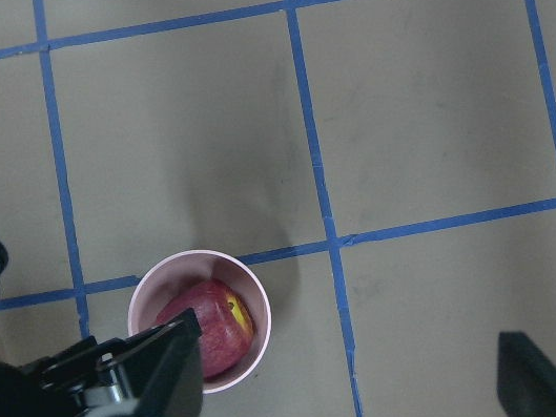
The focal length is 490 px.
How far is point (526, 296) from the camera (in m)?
0.467
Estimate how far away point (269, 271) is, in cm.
46.4
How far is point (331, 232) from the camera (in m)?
0.466
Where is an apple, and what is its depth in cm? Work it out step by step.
Position in the image: (227, 326)
Opposite edges: (182, 293), (241, 358)
Apparent size = √((241 - 182)² + (358 - 293)²) = 88 px
Physical size ≈ 7.5 cm
Depth = focal length × physical size / apparent size = 490 × 7.5 / 88 = 41.8 cm
